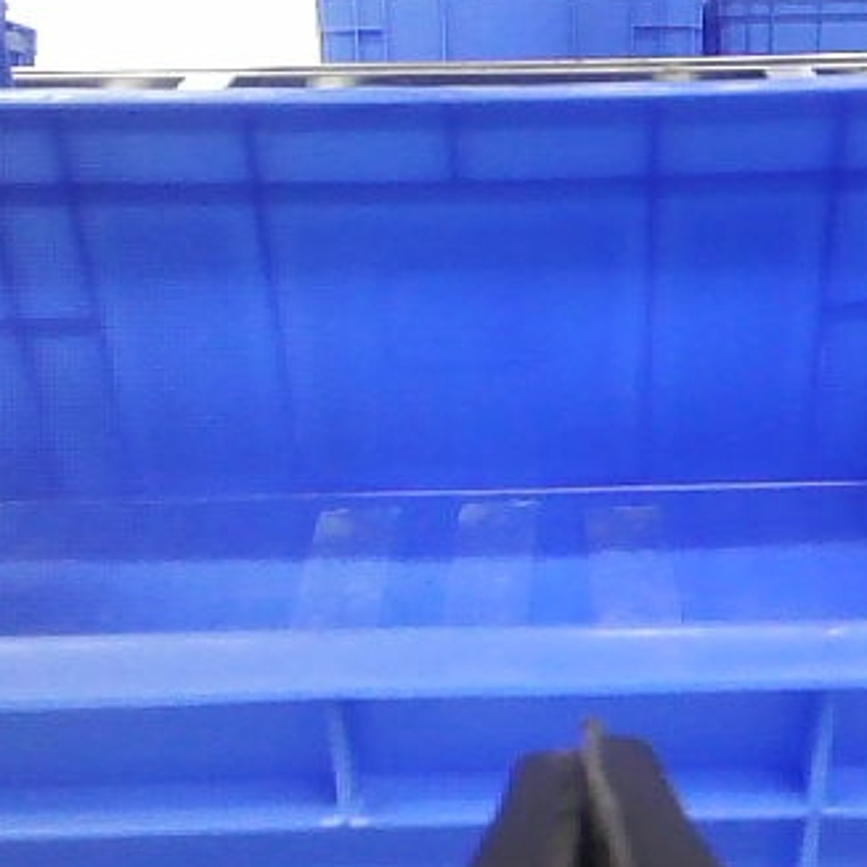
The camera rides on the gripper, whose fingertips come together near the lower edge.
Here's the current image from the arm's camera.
The lateral offset of the box @ [513, 661] from the gripper fingertips is 1.0 centimeters to the left.
In the gripper's forward direction, the gap from the tips to the box @ [513, 661] measures 6.0 centimeters.
